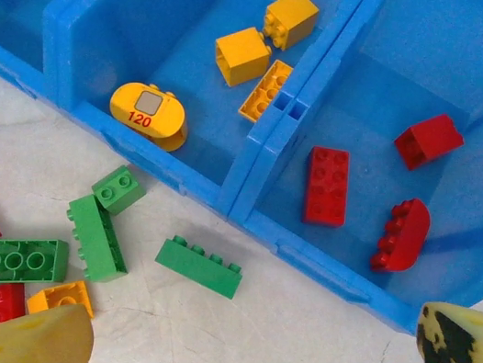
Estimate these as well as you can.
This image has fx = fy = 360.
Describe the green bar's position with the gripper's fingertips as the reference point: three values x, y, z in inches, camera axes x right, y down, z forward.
(-1.5, 0.9, 6.8)
